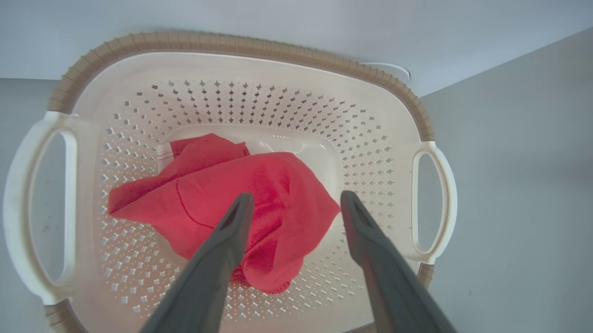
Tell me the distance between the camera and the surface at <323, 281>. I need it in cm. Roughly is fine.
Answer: 24
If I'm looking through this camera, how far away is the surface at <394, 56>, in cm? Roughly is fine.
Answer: 21
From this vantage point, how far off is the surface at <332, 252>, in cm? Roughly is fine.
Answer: 26
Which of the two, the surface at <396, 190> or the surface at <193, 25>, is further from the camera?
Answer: surface at <396, 190>
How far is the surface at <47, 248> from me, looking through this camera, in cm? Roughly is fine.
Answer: 17
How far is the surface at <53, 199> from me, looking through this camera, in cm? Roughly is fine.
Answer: 18
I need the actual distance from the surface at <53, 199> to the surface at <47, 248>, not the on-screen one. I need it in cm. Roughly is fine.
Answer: 4
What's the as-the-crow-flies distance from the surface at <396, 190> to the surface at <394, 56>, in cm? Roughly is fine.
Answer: 13
